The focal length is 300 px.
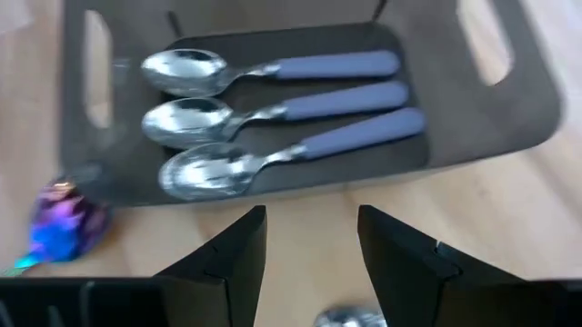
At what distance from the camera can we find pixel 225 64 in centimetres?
20.5

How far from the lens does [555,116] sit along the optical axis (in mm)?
124

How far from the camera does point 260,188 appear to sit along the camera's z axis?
0.591 feet

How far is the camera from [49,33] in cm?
20.7

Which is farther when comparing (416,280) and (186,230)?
(186,230)

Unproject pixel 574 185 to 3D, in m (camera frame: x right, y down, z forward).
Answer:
(0.196, 0.014, 0.201)

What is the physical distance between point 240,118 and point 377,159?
0.303 ft

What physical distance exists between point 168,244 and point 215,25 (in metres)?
0.157

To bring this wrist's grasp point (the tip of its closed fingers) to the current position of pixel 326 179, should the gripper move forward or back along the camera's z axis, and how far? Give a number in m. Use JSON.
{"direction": "forward", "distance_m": 0.078}

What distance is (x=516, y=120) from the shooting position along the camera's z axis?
0.138 metres

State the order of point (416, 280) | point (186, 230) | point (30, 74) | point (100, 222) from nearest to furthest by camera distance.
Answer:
1. point (416, 280)
2. point (100, 222)
3. point (186, 230)
4. point (30, 74)

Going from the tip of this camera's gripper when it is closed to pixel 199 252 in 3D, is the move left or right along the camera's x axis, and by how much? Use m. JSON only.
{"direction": "left", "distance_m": 0.031}

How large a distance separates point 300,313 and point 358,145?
107 mm

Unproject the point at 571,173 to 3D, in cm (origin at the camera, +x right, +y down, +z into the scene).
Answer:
(19.7, 0.6, 20.3)

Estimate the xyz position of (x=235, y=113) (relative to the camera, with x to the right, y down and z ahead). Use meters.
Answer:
(-0.034, -0.034, 0.191)

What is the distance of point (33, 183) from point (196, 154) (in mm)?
104

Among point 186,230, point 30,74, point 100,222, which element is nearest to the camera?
point 100,222

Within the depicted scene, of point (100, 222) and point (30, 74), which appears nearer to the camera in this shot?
point (100, 222)

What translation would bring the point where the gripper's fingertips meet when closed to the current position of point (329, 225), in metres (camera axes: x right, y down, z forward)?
(0.015, 0.019, 0.073)

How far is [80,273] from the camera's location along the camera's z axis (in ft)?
0.543

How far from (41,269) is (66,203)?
0.160 feet

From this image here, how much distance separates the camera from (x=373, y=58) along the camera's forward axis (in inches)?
8.17

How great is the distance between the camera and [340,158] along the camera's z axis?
0.191 meters

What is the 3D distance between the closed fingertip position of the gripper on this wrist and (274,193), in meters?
0.073

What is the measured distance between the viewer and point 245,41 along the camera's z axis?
214mm

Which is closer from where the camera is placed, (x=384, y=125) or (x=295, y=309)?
(x=295, y=309)

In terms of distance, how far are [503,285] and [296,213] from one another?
141 mm
